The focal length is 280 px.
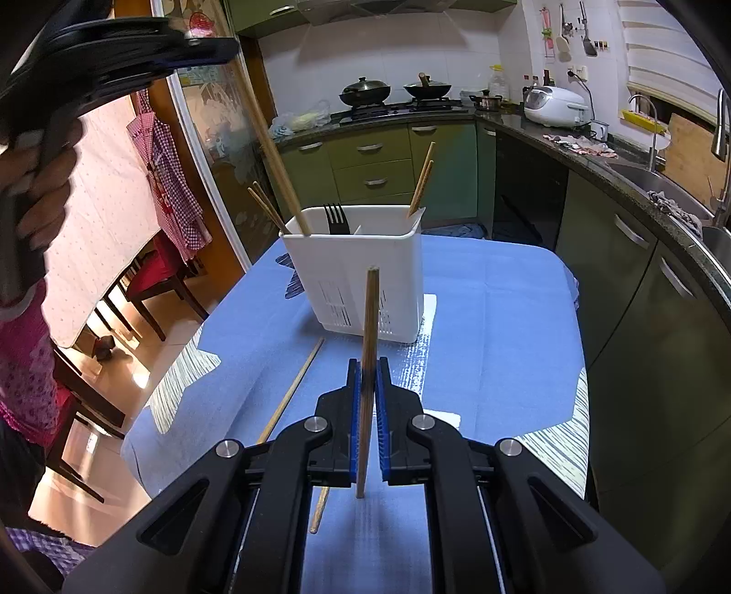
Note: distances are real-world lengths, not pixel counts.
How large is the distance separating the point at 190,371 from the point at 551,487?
0.467 metres

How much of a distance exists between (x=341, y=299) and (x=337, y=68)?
78.81 inches

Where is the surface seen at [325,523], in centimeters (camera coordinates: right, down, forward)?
(-3.6, 21.4, 20.7)

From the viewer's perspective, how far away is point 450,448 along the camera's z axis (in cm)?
6.7

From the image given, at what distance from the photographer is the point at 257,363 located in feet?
1.212

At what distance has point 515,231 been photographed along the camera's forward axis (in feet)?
3.915

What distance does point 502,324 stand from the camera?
1.116ft

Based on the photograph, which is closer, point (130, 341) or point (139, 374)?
point (139, 374)

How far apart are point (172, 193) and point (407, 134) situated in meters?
1.253

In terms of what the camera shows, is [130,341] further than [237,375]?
Yes

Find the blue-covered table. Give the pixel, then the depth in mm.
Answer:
[494, 320], 348 mm

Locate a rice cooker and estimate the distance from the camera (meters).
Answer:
[553,106], 0.824 meters

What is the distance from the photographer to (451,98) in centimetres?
159.8

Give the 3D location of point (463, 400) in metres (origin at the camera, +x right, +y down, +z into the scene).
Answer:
(0.109, 0.108, 0.279)

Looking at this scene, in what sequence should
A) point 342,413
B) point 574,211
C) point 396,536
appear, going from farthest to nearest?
1. point 574,211
2. point 396,536
3. point 342,413

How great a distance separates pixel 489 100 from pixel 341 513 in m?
1.985

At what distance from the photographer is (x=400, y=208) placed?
278 millimetres

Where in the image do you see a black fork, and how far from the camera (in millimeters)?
(336,218), 316 millimeters

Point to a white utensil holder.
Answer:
[360,278]

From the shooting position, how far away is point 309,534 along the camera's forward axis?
0.199 m

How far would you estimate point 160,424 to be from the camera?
0.310 m
